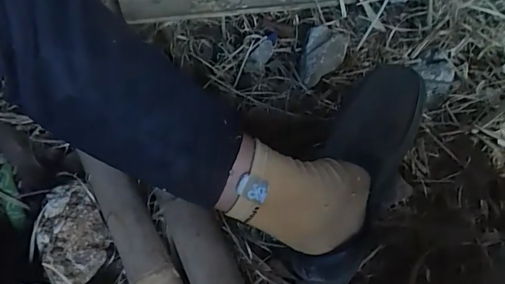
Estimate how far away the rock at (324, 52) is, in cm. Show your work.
Endpoints: (327, 27), (308, 88)
Physical size ≈ 9.1 cm
Size in the image = √((327 − 308)² + (88 − 27)²) = 64 px
Focal length ≈ 430 px
Distance from the camera = focal length × physical size ÷ size in the image = 430 × 9.1 ÷ 64 = 61.1 cm
